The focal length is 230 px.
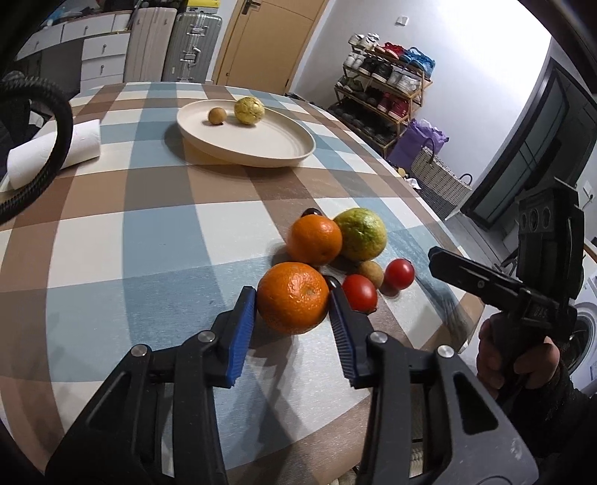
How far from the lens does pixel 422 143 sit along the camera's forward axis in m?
1.35

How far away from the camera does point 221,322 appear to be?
3.36 inches

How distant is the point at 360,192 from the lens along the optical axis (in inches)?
13.84

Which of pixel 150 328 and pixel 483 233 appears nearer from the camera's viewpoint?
pixel 150 328

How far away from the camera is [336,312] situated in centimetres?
9.8

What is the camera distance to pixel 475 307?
27.0 cm

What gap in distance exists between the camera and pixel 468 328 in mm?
231

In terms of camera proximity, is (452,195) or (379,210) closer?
(379,210)

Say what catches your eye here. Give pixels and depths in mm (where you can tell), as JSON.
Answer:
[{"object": "black hose", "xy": [65, 127]}, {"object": "white paper roll", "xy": [31, 156]}, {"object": "large yellow-green fruit", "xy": [360, 233], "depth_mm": 199}, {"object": "yellow fruit", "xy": [249, 110], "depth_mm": 338}, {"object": "small brown fruit", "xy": [216, 115], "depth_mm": 315}, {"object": "cream plate", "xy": [261, 146], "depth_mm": 329}]

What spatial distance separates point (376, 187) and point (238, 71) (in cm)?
260.5

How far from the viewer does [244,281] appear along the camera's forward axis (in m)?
0.17

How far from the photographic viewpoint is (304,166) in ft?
1.11

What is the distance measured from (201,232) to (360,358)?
0.533ft

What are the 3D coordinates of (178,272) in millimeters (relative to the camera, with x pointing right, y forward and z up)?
(-86, 153, -28)

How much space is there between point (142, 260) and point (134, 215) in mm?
50

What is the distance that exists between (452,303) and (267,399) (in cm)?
27.6

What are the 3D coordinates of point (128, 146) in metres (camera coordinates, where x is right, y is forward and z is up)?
(-0.218, 0.224, 0.115)

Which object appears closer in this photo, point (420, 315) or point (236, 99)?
point (420, 315)
